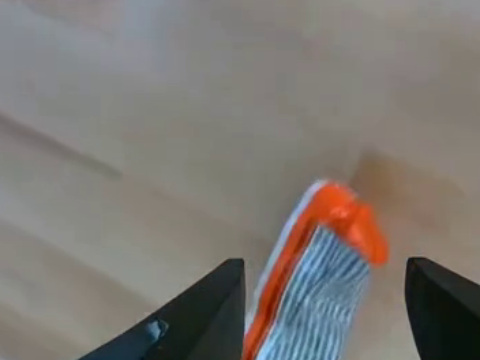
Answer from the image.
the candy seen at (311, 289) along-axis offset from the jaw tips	2.4 centimetres
